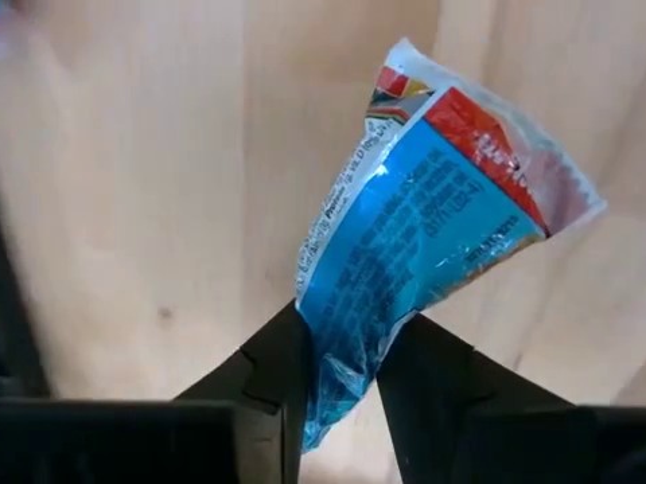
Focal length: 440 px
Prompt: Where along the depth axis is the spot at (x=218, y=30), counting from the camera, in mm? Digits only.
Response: 108

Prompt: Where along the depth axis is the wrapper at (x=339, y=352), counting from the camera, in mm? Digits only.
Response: 85

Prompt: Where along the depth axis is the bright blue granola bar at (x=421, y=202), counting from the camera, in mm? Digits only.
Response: 73

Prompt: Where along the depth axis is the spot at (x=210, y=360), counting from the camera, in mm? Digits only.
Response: 160

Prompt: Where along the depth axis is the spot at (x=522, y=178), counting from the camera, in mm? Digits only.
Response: 71

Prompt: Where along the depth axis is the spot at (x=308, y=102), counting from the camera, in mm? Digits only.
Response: 113

